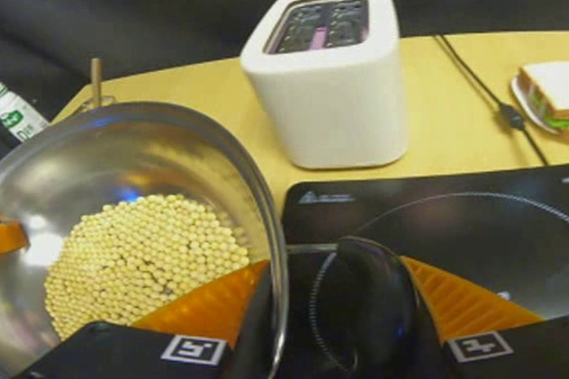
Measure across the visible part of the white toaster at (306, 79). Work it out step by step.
Actual size ≈ 10.8 cm
Opposite edges: (252, 85), (401, 71)
Size in pixels = √((401 - 252)² + (85 - 71)²) = 150 px
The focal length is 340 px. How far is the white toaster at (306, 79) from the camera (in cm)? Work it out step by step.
Depth = focal length × actual size / size in pixels = 340 × 10.8 / 150 = 24.5 cm
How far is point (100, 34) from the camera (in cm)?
58.3
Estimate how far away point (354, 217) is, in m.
0.235
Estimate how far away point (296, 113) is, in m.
0.262
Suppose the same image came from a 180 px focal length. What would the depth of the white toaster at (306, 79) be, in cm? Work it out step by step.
Depth = focal length × actual size / size in pixels = 180 × 10.8 / 150 = 13.0 cm
